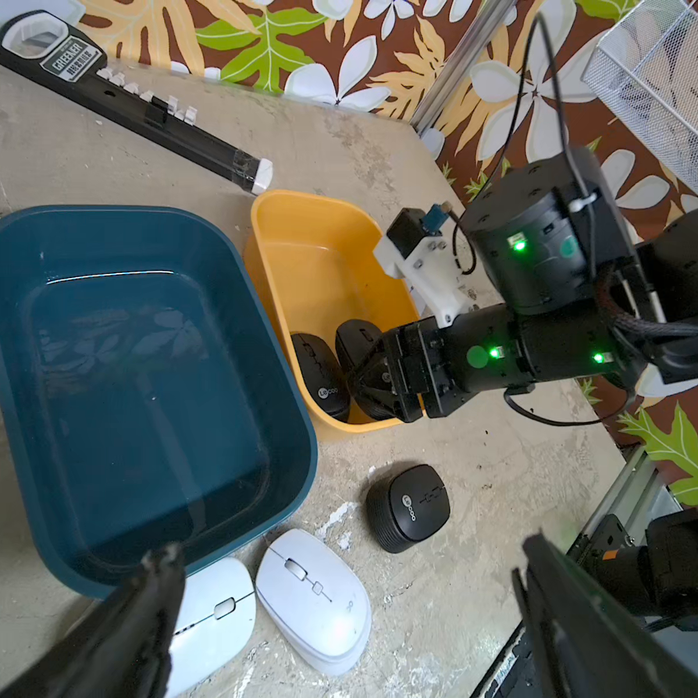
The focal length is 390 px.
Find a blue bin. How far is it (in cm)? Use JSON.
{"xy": [146, 362], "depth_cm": 31.2}
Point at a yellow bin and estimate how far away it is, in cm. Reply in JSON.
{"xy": [320, 266], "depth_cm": 46.6}
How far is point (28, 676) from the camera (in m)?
0.06
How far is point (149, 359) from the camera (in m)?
0.31
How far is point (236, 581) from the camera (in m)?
0.26
